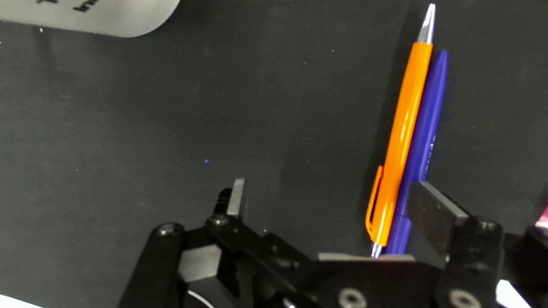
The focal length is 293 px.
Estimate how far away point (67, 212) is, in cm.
21.4
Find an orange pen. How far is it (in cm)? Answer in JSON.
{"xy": [402, 141], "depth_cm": 15.4}
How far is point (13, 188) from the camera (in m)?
0.215
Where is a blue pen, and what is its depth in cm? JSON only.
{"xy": [421, 124], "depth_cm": 15.2}
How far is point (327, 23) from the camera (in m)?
0.152
